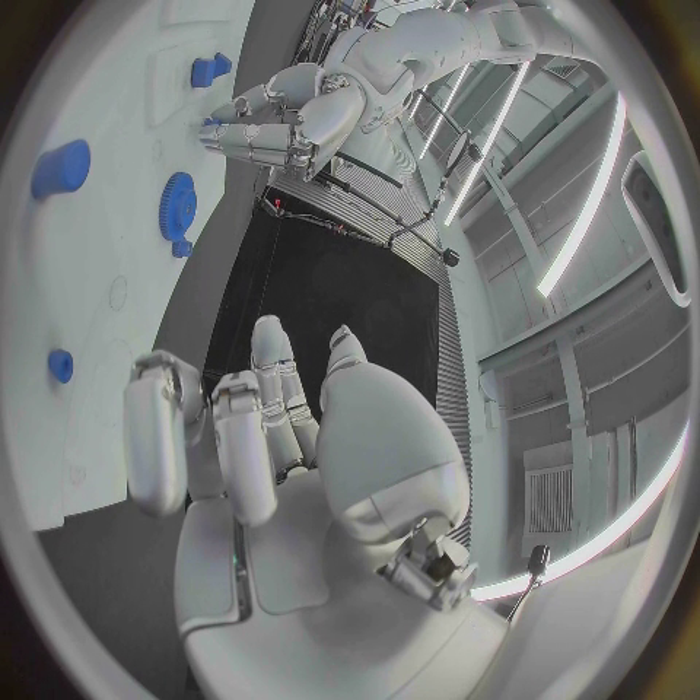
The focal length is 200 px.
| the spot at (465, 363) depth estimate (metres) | 1.60 |
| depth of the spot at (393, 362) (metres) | 1.10 |
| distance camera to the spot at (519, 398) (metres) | 1.62 |
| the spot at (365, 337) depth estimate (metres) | 1.03 |
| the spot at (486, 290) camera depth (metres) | 2.37 |
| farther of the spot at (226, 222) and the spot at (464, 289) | spot at (464, 289) |
